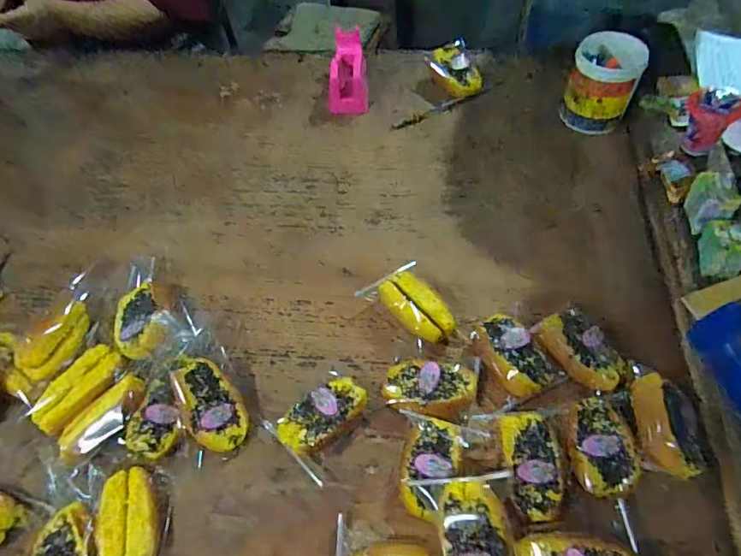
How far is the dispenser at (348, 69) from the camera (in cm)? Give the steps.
Edge pixels: (348, 29), (348, 114)
Actual size ≈ 16.9 cm
Size in pixels = 114 - 29 = 85 px
Focal length ≈ 490 px
Distance = focal length * actual size / size in pixels = 490 * 16.9 / 85 = 97.4 cm
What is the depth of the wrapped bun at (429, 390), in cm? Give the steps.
Edge pixels: (385, 378), (475, 397)
Actual size ≈ 11.9 cm
Size in pixels = sqrt((475 - 385)^2 + (397 - 378)^2) = 92 px
Distance = focal length * actual size / size in pixels = 490 * 11.9 / 92 = 63.4 cm
